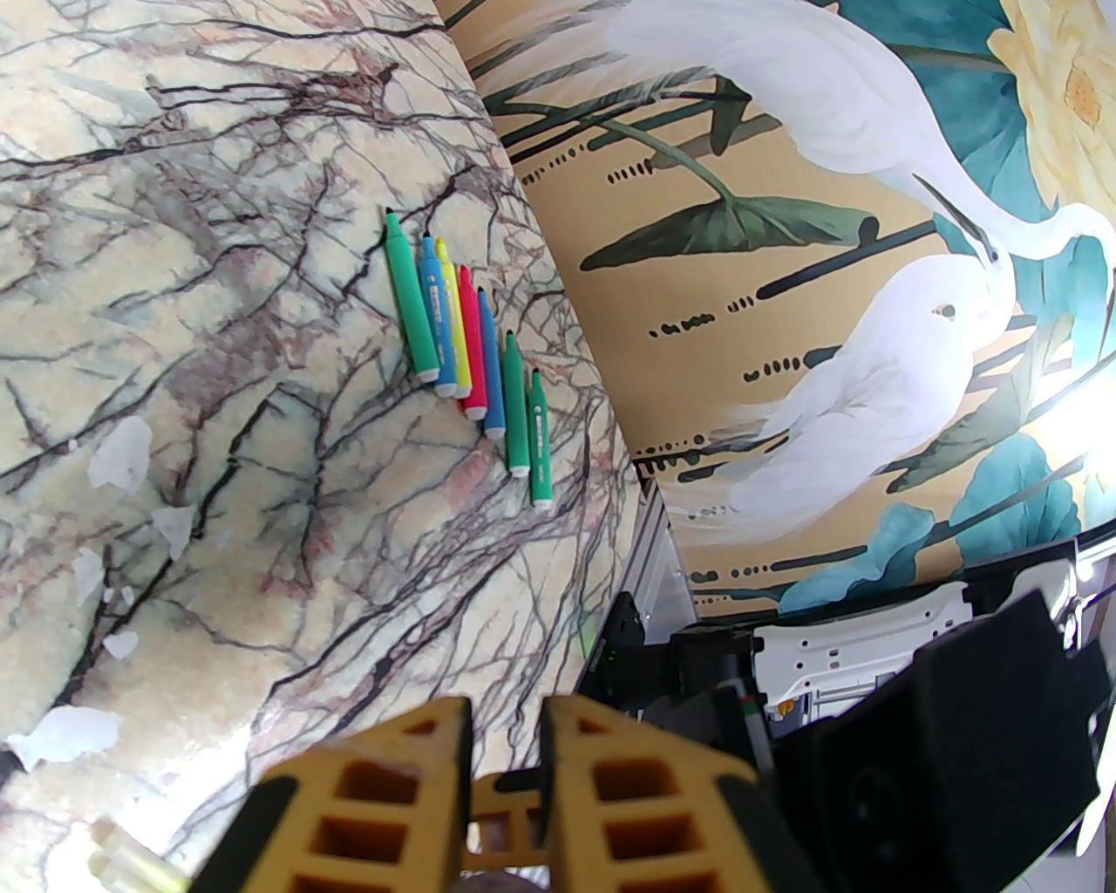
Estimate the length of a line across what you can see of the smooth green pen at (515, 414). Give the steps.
True span ~ 12.0 cm
Edges: (511, 331), (519, 477)
Apparent span = sqrt((519 - 511)**2 + (477 - 331)**2) = 146 px
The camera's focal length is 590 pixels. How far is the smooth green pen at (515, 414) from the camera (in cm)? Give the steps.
Depth = focal length * true span / apparent span = 590 * 12.0 / 146 = 48.5 cm
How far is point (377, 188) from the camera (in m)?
0.376
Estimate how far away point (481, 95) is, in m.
0.619
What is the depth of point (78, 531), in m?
0.168
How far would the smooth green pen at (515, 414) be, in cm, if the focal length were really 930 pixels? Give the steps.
Depth = focal length * true span / apparent span = 930 * 12.0 / 146 = 76.4 cm
